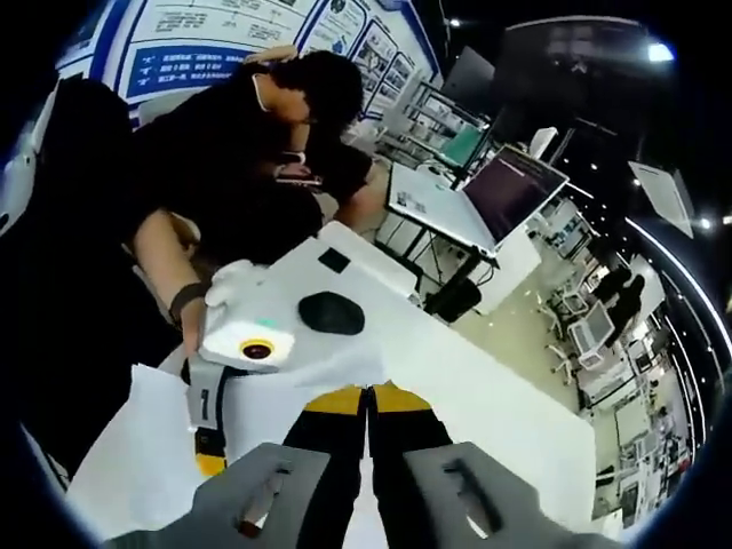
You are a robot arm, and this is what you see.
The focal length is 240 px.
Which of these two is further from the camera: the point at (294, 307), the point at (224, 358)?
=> The point at (294, 307).
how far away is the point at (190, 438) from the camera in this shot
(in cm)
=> 16.0 cm.
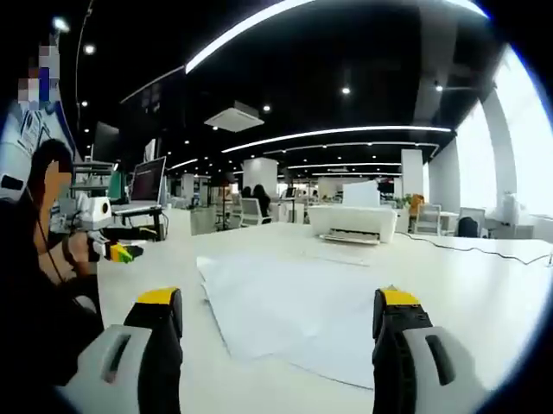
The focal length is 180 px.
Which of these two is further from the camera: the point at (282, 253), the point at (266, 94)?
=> The point at (266, 94).
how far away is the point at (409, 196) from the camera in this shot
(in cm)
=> 269.1 cm.
